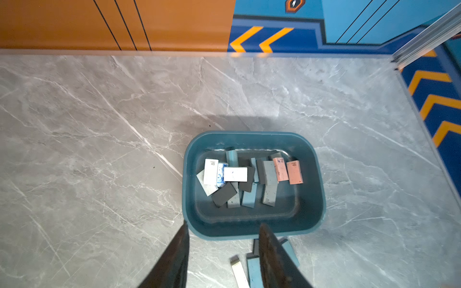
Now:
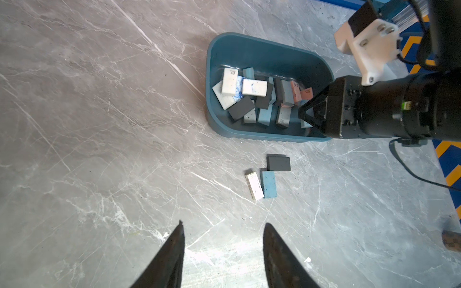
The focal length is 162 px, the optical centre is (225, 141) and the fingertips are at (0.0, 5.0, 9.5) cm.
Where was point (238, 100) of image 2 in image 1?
[222, 185]
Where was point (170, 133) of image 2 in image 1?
[157, 226]
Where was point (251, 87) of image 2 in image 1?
[232, 174]
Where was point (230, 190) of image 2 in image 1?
[216, 282]
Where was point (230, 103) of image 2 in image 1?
[213, 190]
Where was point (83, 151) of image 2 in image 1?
[81, 255]
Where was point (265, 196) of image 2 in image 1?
[251, 287]
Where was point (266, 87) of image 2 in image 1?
[246, 173]
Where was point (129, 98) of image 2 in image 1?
[121, 197]
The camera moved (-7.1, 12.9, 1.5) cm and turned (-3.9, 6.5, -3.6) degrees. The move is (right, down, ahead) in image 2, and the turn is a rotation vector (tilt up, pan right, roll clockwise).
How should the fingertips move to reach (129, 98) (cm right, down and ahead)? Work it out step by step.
Match in image 1: (121, 197)
Lens distortion: small, but non-square pixels can throw off triangulation
Estimated depth ≈ 26.4 cm
Right of the camera ≈ -15.7 cm
Down from the camera ≈ -6.5 cm
From the fingertips = (right, down, depth) − fingertips = (-15.7, -6.5, 26.4) − (0.0, 5.0, 9.5) = (-15.7, -11.5, 16.9) cm
Is that point where the fingertips would close? no
